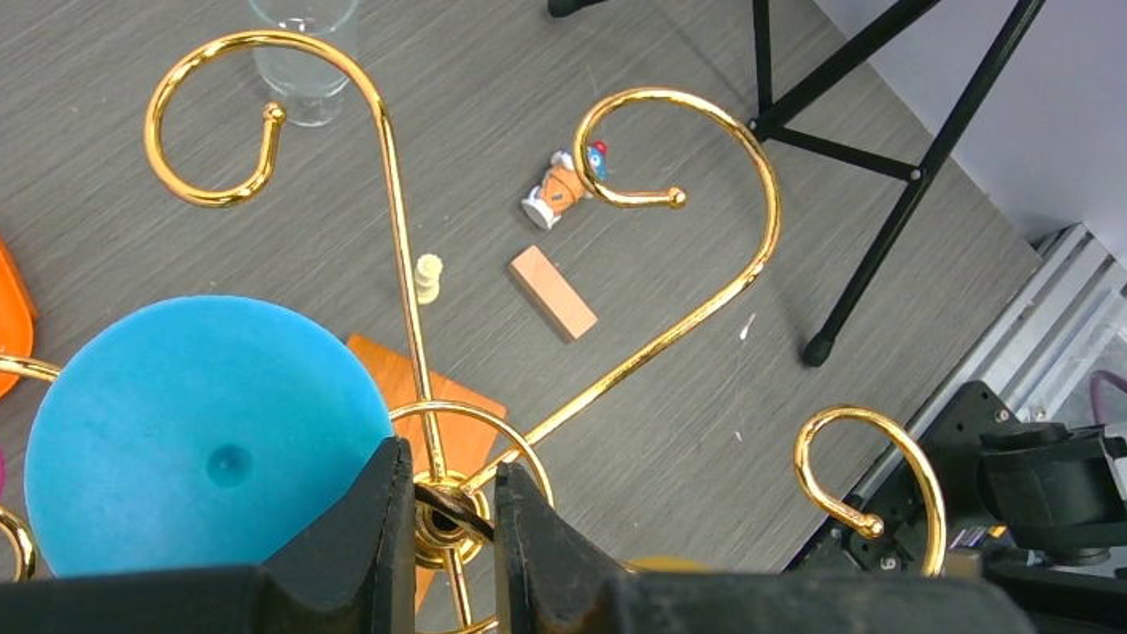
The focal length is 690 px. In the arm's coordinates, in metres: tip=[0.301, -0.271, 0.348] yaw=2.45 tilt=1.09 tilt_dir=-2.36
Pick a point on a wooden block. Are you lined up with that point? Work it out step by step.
Wooden block: at (534, 270)
Where the gripper would land if lowered vertically: (454, 471)
Error right in the image ≈ 0.110 m
Error up in the image ≈ 0.176 m
Image right, in the arm's axes = (cos(yaw), sin(yaw)) = (cos(2.45), sin(2.45)) = (-0.770, 0.638)
Image up, in the arm's axes = (-sin(yaw), cos(yaw)) = (-0.638, -0.770)
Move = error right × image right + error up × image up = 0.110 × (-0.770, 0.638) + 0.176 × (-0.638, -0.770) = (-0.197, -0.065) m
New position = tip + move = (0.301, -0.271) + (-0.197, -0.065) = (0.104, -0.336) m
Distance to move = √((-0.197)² + (-0.065)²) = 0.207 m
Lined up (within 0.02 m)? 0.207 ≥ 0.02, so no
